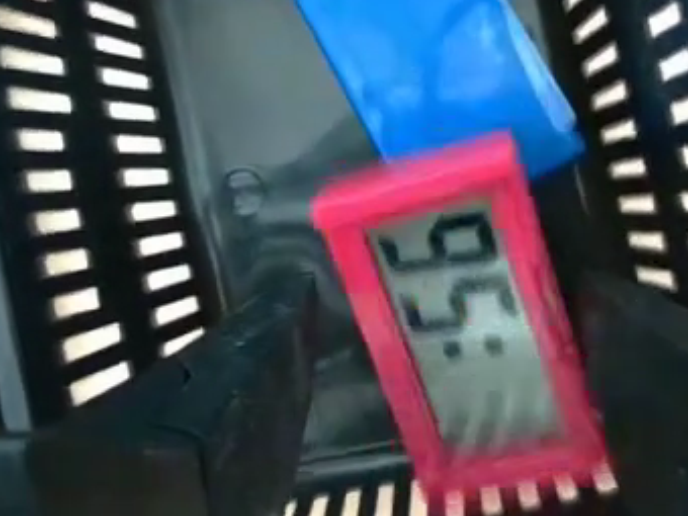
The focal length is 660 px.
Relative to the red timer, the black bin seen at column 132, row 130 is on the left in the image.
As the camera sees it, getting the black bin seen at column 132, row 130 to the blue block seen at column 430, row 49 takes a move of 5.9cm right, 1.3cm up and 1.8cm back.
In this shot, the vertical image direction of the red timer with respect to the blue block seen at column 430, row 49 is down.
